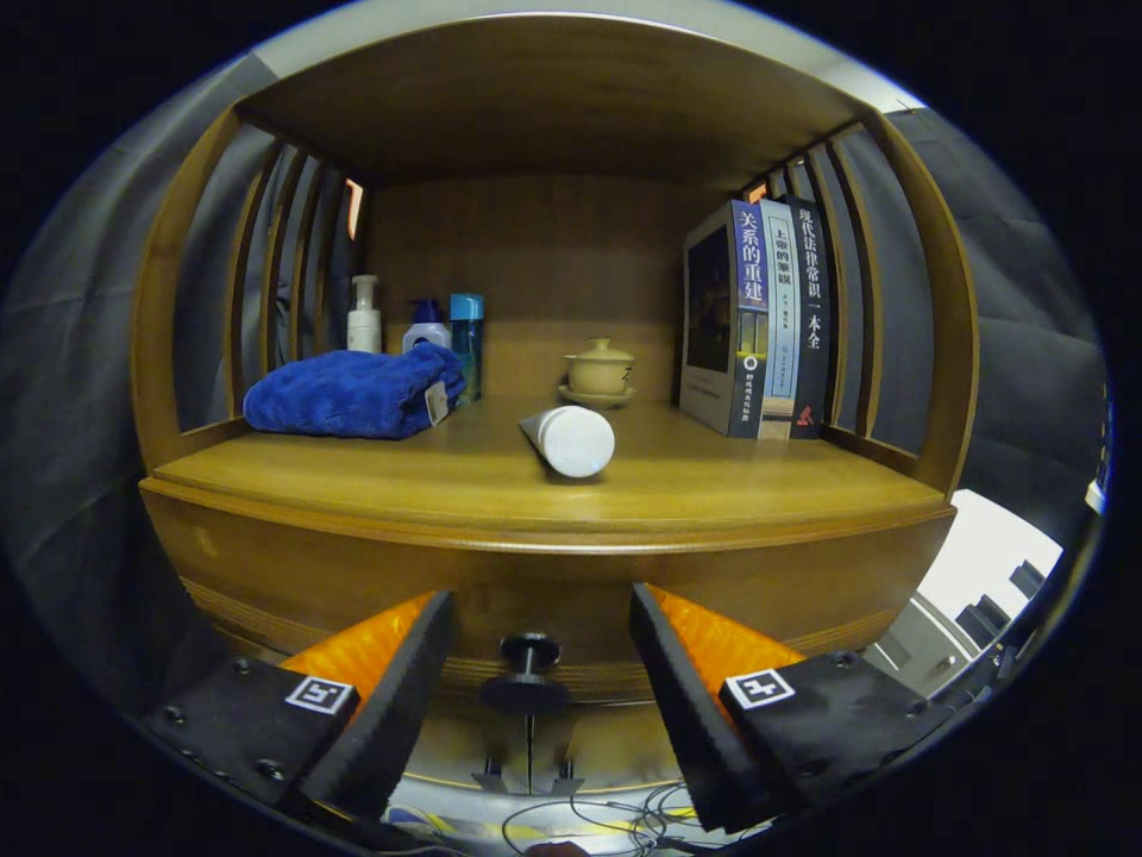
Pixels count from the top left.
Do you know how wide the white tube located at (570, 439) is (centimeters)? ~4.1 cm
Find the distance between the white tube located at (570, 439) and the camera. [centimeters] ~19.7 cm
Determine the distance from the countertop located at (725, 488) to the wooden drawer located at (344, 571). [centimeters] ~19.2 cm
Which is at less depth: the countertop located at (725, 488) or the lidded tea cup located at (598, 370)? The countertop
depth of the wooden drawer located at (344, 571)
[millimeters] ~149 mm
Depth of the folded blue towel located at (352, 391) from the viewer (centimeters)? ~25.5 cm
